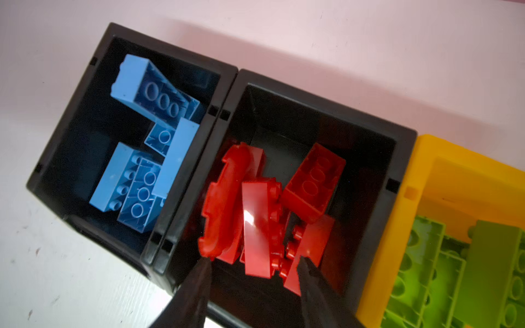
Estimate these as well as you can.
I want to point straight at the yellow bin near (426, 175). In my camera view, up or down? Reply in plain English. It's up.
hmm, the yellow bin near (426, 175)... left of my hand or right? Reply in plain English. I'm going with right.
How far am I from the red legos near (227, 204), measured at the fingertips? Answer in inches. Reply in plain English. Distance is 2.0 in.
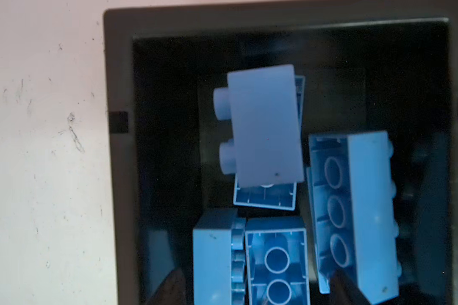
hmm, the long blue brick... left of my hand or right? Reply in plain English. I'm going with right.
